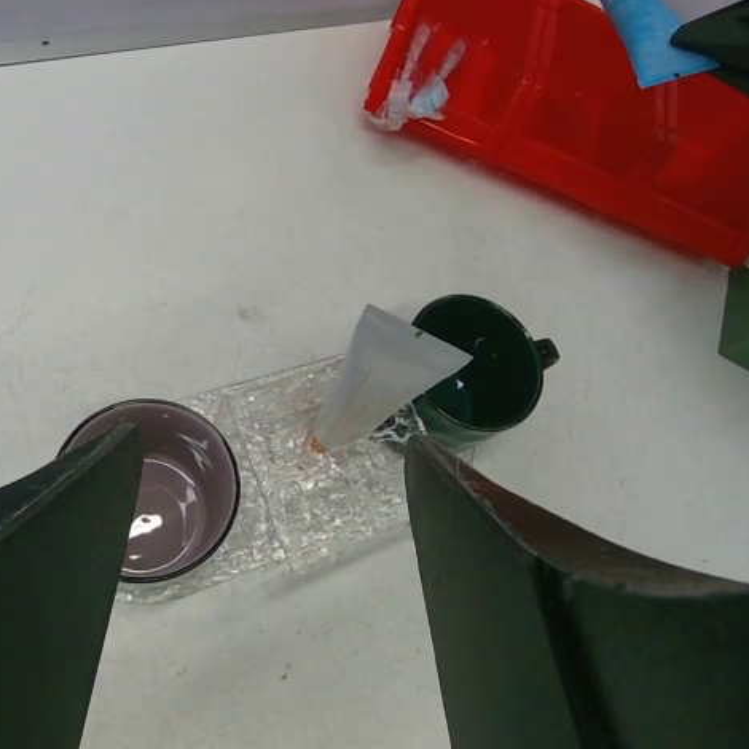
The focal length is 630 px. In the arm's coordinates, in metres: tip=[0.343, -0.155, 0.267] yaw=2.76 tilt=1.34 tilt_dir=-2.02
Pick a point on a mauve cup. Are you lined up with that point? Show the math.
Mauve cup: at (187, 509)
Going straight down, the gripper lands at: (200, 553)
Gap right in the picture ≈ -0.003 m
Gap up in the picture ≈ 0.038 m
Picture right, in the arm's axes = (cos(yaw), sin(yaw)) = (cos(2.76), sin(2.76)) = (-0.928, 0.372)
Picture up, in the arm's axes = (-sin(yaw), cos(yaw)) = (-0.372, -0.928)
Move = gap right × picture right + gap up × picture up = -0.003 × (-0.928, 0.372) + 0.038 × (-0.372, -0.928) = (-0.011, -0.036) m
Goal = tip + move = (0.343, -0.155) + (-0.011, -0.036) = (0.332, -0.191) m
Distance to move = √((-0.011)² + (-0.036)²) = 0.038 m
Lined up (within 0.02 m)? 0.038 ≥ 0.02, so no
